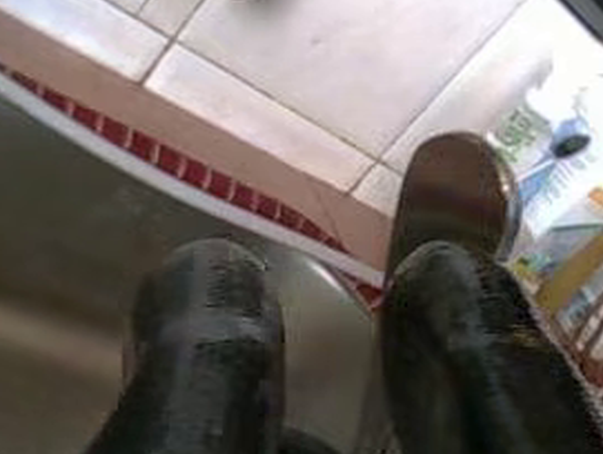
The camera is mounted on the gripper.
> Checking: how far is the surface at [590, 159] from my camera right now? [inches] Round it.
25 inches
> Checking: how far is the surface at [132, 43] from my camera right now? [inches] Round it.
21 inches
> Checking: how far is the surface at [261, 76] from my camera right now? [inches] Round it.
23 inches
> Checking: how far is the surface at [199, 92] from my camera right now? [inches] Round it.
23 inches
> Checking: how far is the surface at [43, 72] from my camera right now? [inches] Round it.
19 inches
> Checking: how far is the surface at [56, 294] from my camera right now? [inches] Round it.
21 inches
